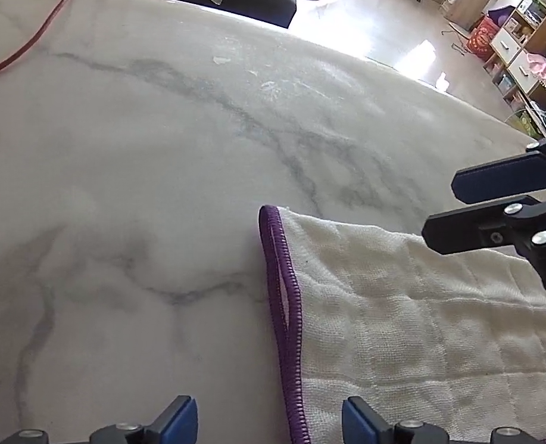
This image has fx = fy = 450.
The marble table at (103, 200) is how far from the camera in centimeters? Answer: Around 21.2 centimeters.
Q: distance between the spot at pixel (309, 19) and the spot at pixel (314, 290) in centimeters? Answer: Around 256.8 centimeters.
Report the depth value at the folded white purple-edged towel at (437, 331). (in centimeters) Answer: Around 23.1 centimeters.
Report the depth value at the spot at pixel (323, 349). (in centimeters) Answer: Around 19.4 centimeters.
